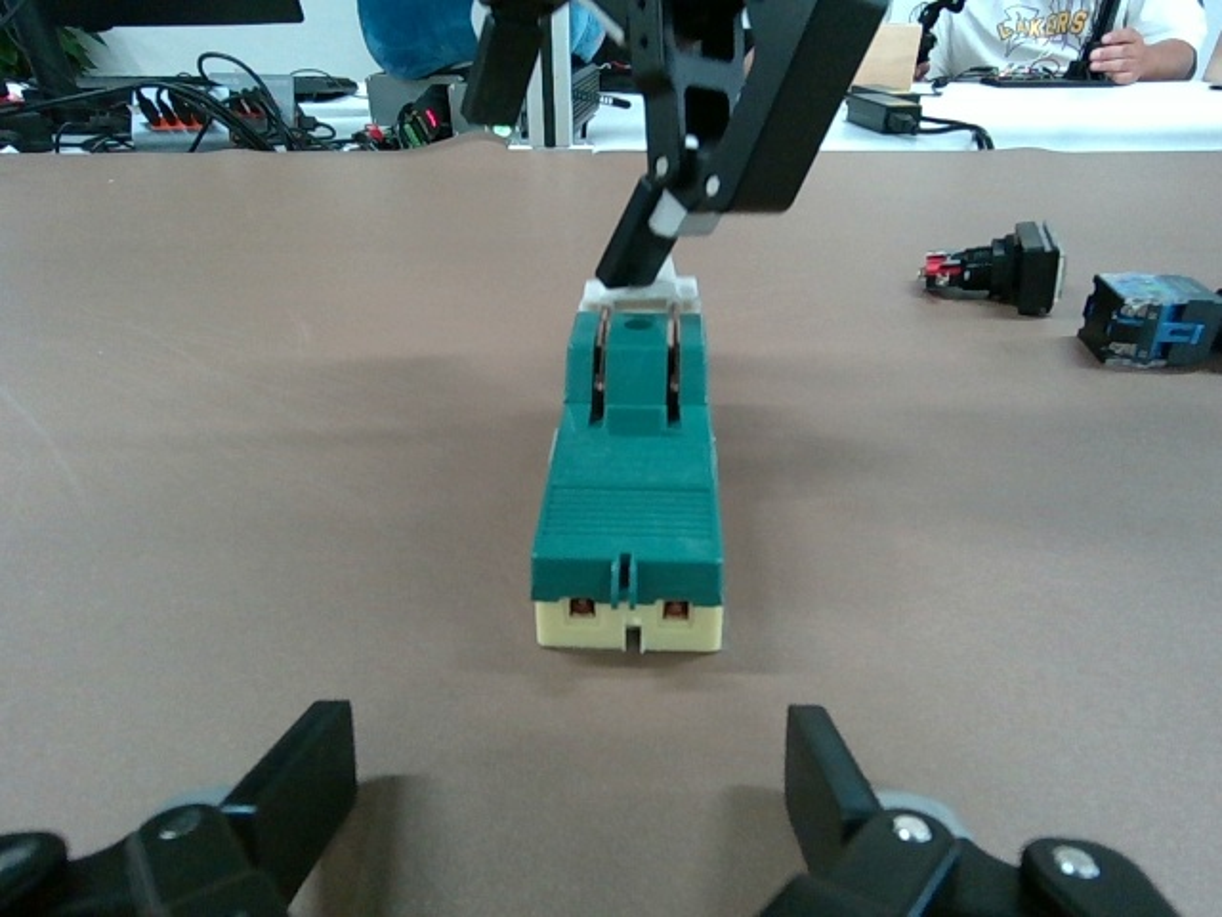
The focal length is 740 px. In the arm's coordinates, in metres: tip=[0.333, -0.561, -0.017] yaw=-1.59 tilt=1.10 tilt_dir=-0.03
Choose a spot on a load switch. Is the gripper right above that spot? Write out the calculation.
Load switch: at (629, 501)
Going straight down, the gripper lands at: (570, 746)
Error right in the image ≈ 0.013 m
Error up in the image ≈ 0.039 m
Image right, in the arm's axes = (cos(yaw), sin(yaw)) = (cos(-1.59), sin(-1.59)) = (-0.019, -1.000)
Image up, in the arm's axes = (-sin(yaw), cos(yaw)) = (1.000, -0.019)
Move = error right × image right + error up × image up = 0.013 × (-0.019, -1.000) + 0.039 × (1.000, -0.019) = (0.039, -0.014) m
Goal = tip + move = (0.333, -0.561) + (0.039, -0.014) = (0.372, -0.575) m
Distance to move = √(0.039² + (-0.014)²) = 0.041 m
Lined up (within 0.02 m)? 0.041 ≥ 0.02, so no
